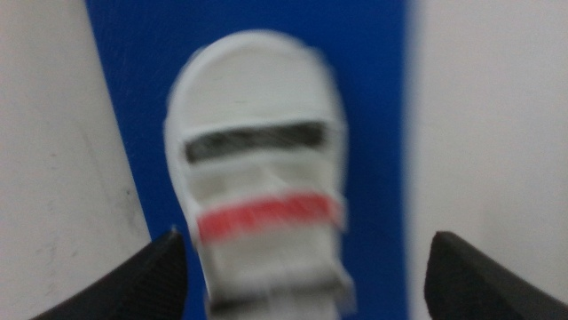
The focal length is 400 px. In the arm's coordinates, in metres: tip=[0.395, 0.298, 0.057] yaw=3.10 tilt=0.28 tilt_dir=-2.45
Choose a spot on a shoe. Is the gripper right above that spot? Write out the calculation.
Shoe: pixel (257, 169)
Going straight down, the gripper lands at: (290, 250)
Offset right in the picture: about -0.009 m
Offset up in the picture: about 0.027 m
Picture right, in the arm's axes = (cos(yaw), sin(yaw)) = (cos(3.10), sin(3.10)) = (-0.999, 0.042)
Picture up, in the arm's axes = (-sin(yaw), cos(yaw)) = (-0.042, -0.999)
Move = offset right * picture right + offset up * picture up = -0.009 * (-0.999, 0.042) + 0.027 * (-0.042, -0.999) = (0.008, -0.027) m
Target = tip + move = (0.395, 0.298) + (0.008, -0.027) = (0.403, 0.271) m
Distance to move = sqrt(0.008^2 + (-0.027)^2) = 0.028 m
Lined up (within 0.02 m)? 0.028 >= 0.02, so no
